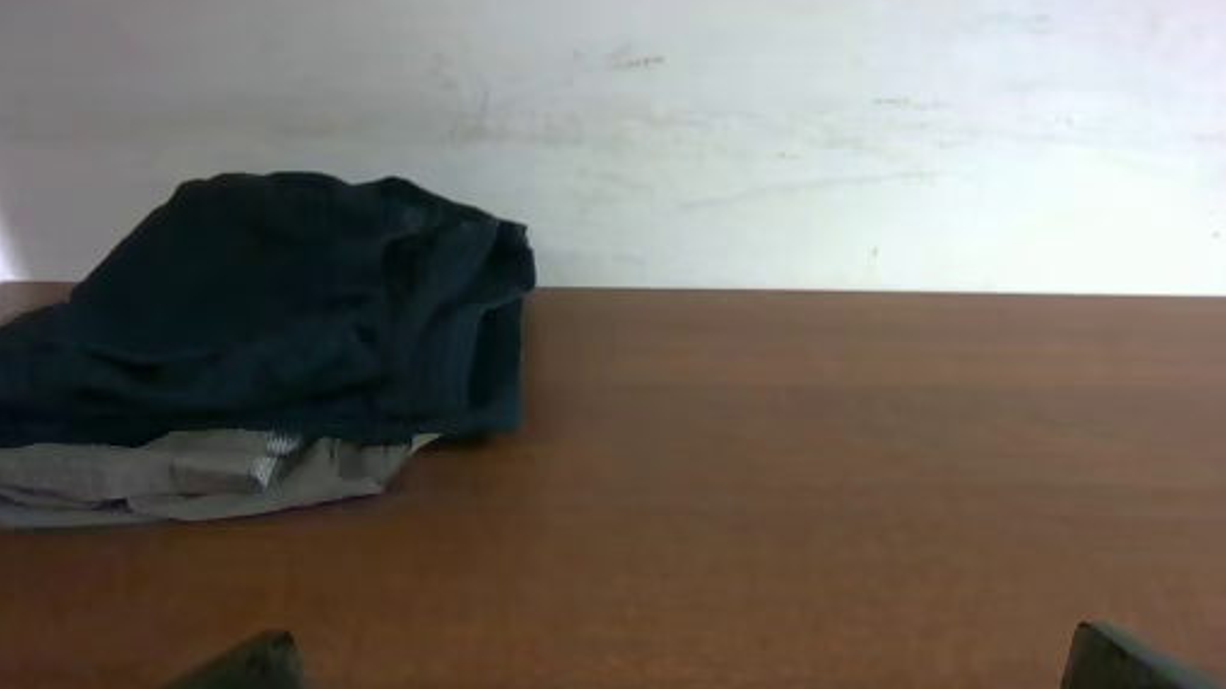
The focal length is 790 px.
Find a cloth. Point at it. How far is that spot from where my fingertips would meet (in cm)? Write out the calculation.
Where the fingertips would meet: pixel (684, 669), depth ≈ 9.5 cm
Cloth: pixel (386, 314), depth ≈ 40.3 cm
Forward = object depth - fingertip depth = 40.3 - 9.5 = 30.8 cm
Right of the fingertips ≈ -15.7 cm
Down from the fingertips ≈ -7.4 cm
Distance = √(forward² + right² + down²) = √(30.8² + (-15.7)² + (-7.4)²) = 35.4 cm
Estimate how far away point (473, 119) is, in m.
0.57
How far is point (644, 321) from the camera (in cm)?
57.5
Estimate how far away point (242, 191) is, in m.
0.52
